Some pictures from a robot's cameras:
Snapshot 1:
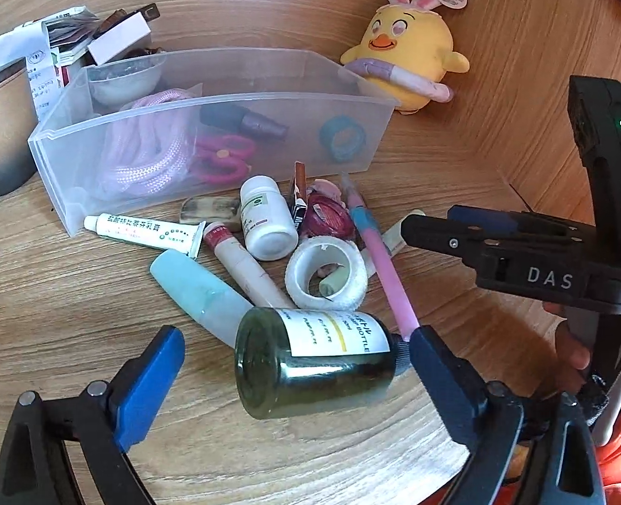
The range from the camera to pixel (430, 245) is 150mm.
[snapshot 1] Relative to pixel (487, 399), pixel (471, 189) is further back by 224mm.
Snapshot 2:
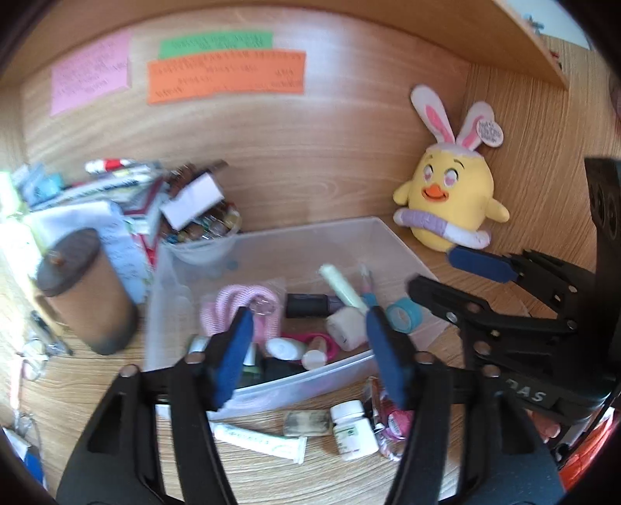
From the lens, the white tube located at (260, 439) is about 139mm away.
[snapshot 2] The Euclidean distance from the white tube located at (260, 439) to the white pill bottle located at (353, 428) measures 72mm.
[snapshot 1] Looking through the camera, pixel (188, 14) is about 259mm away.
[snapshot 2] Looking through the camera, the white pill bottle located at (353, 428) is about 141mm away.
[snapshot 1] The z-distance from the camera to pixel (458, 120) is 378mm.
